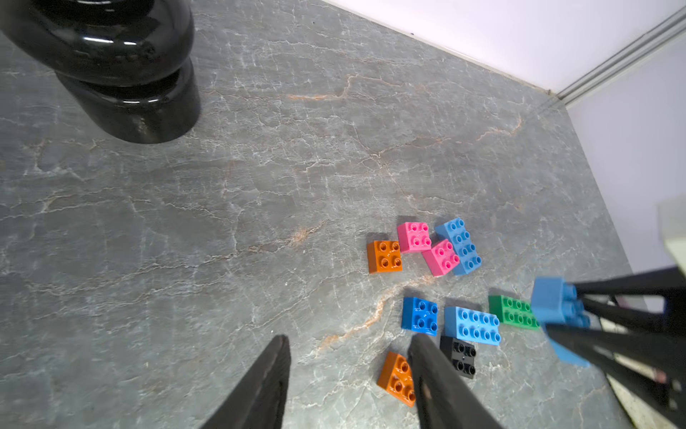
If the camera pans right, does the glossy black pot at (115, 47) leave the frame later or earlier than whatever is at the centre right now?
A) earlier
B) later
A)

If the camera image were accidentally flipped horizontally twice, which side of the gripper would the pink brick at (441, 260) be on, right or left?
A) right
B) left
A)

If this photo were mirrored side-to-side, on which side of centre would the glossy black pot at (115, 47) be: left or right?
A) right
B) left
A)

